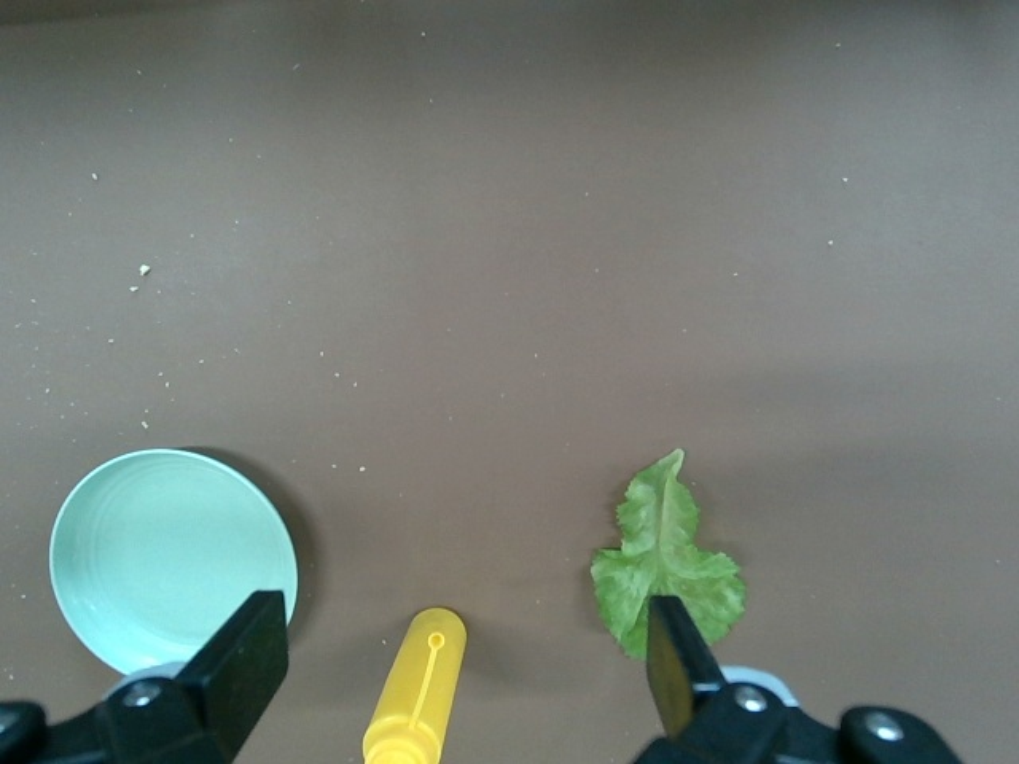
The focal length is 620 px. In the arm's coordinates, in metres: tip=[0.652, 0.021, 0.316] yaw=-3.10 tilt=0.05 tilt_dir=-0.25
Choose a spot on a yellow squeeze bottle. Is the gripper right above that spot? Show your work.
Yellow squeeze bottle: at (405, 732)
Where the gripper would land: (516, 420)
Offset right in the image: about -0.063 m
Offset up in the image: about -0.164 m
Image right, in the arm's axes = (cos(yaw), sin(yaw)) = (cos(-3.10), sin(-3.10)) = (-0.999, -0.042)
Image up, in the arm's axes = (-sin(yaw), cos(yaw)) = (0.042, -0.999)
Move = offset right * image right + offset up * image up = -0.063 * (-0.999, -0.042) + (-0.164) * (0.042, -0.999) = (0.056, 0.166) m
Target = tip + move = (0.652, 0.021) + (0.056, 0.166) = (0.708, 0.187) m
Length of the move = sqrt(0.056^2 + 0.166^2) = 0.175 m
Lined up (within 0.02 m)? 0.175 >= 0.02, so no
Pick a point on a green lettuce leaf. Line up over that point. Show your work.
Green lettuce leaf: at (656, 561)
Where the gripper would land: (516, 420)
Offset right in the image: about 0.108 m
Offset up in the image: about -0.110 m
Image right, in the arm's axes = (cos(yaw), sin(yaw)) = (cos(-3.10), sin(-3.10)) = (-0.999, -0.042)
Image up, in the arm's axes = (-sin(yaw), cos(yaw)) = (0.042, -0.999)
Move = offset right * image right + offset up * image up = 0.108 * (-0.999, -0.042) + (-0.110) * (0.042, -0.999) = (-0.113, 0.105) m
Target = tip + move = (0.652, 0.021) + (-0.113, 0.105) = (0.539, 0.126) m
Length of the move = sqrt((-0.113)^2 + 0.105^2) = 0.154 m
Lined up to begin with (within 0.02 m)? 0.154 >= 0.02, so no
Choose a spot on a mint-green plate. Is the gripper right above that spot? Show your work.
Mint-green plate: at (167, 537)
Where the gripper would land: (516, 420)
Offset right in the image: about -0.283 m
Offset up in the image: about -0.092 m
Image right, in the arm's axes = (cos(yaw), sin(yaw)) = (cos(-3.10), sin(-3.10)) = (-0.999, -0.042)
Image up, in the arm's axes = (-sin(yaw), cos(yaw)) = (0.042, -0.999)
Move = offset right * image right + offset up * image up = -0.283 * (-0.999, -0.042) + (-0.092) * (0.042, -0.999) = (0.279, 0.104) m
Target = tip + move = (0.652, 0.021) + (0.279, 0.104) = (0.931, 0.125) m
Length of the move = sqrt(0.279^2 + 0.104^2) = 0.298 m
Lined up (within 0.02 m)? 0.298 >= 0.02, so no
